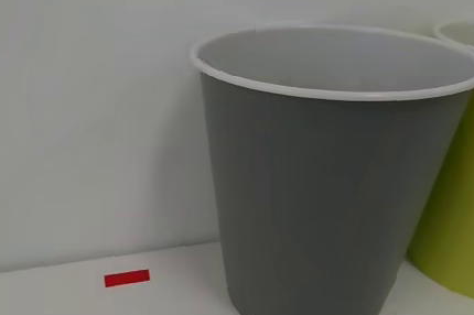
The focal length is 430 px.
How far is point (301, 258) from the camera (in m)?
0.321
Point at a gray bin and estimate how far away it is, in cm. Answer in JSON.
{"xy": [324, 206], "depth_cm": 28.7}
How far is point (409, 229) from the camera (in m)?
0.333
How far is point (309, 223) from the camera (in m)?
0.298
